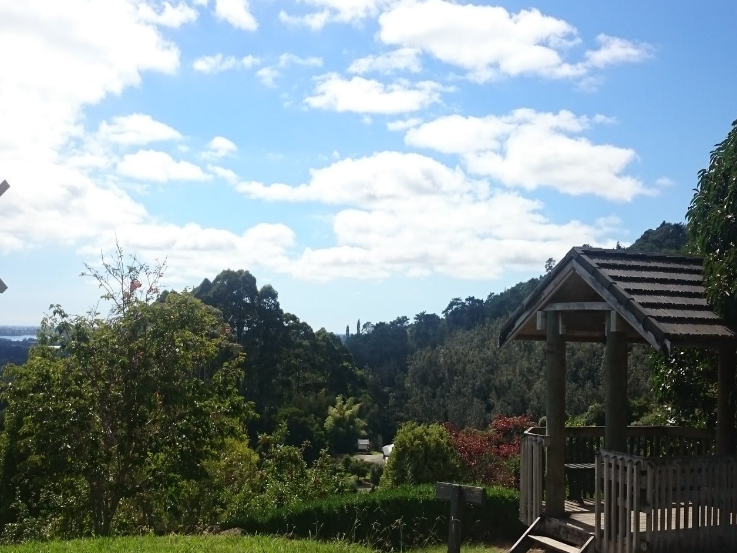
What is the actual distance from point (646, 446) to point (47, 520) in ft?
33.6

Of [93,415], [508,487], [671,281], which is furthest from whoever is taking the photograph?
[508,487]

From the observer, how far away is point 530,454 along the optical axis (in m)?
11.8

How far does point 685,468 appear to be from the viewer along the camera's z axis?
378 inches

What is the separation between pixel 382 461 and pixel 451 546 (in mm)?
29197

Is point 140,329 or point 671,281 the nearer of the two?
point 671,281

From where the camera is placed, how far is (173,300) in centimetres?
1465

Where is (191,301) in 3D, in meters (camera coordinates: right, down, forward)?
(-3.20, 0.46, 14.86)

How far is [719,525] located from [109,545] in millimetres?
7078

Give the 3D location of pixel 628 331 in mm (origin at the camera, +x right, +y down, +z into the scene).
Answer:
(3247, 697, 10530)

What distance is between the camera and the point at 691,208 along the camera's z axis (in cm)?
1238

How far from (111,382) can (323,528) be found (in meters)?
4.37

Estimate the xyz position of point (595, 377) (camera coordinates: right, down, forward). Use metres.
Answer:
(9.28, 4.16, 34.34)

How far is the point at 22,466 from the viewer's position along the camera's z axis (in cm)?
1552

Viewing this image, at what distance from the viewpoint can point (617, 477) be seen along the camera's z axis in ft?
32.4

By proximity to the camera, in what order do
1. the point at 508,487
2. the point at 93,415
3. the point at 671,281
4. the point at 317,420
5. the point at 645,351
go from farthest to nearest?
the point at 317,420 → the point at 645,351 → the point at 508,487 → the point at 93,415 → the point at 671,281

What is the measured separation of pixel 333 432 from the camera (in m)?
39.6

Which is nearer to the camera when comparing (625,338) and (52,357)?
(625,338)

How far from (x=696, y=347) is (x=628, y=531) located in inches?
94.2

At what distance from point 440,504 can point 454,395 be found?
28256 mm

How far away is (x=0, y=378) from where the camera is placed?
1456cm

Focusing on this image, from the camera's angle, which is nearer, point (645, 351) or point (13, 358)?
point (13, 358)

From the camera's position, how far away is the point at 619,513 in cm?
985
